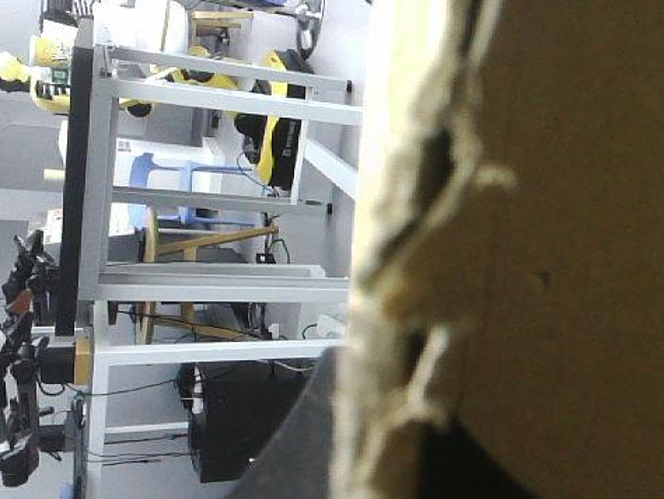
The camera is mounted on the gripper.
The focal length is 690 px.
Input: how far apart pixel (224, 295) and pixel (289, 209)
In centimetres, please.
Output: About 108.9 cm apart.
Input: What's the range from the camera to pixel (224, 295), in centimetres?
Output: Looks like 196.3 cm.
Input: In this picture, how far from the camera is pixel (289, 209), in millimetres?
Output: Its depth is about 3003 mm.
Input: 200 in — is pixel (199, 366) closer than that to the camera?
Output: Yes
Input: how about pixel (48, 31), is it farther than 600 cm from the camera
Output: No
